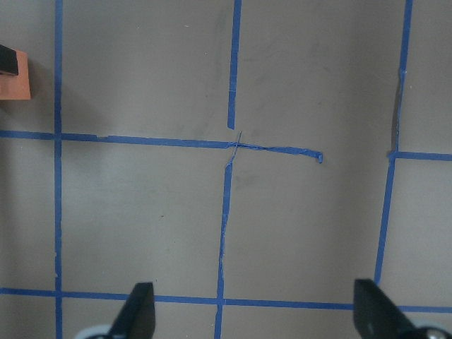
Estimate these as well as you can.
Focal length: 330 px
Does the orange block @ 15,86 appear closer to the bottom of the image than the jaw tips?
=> no
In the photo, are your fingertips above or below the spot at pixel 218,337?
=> above
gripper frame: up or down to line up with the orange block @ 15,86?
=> up
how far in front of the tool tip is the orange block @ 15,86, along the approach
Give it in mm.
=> 268 mm
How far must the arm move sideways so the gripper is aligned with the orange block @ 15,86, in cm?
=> left 28.5 cm
